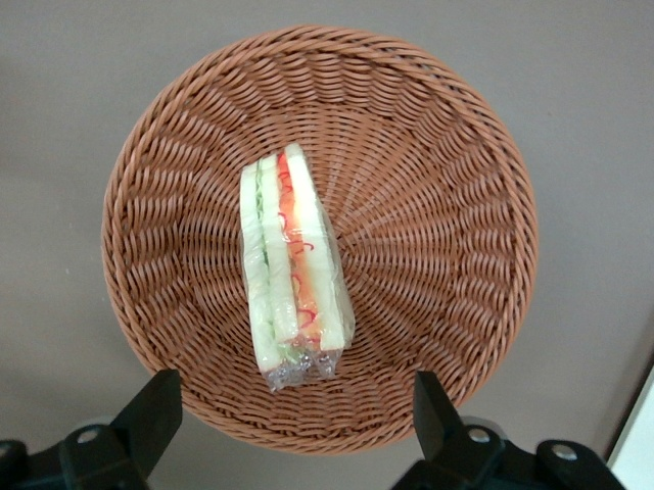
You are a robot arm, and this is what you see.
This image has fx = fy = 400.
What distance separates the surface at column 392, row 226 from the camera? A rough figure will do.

It's 30 cm away.

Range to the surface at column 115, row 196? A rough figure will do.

The camera is 26 cm from the surface at column 115, row 196.

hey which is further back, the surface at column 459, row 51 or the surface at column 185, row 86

I'd go with the surface at column 459, row 51.

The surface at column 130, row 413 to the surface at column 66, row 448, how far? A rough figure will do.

2 cm

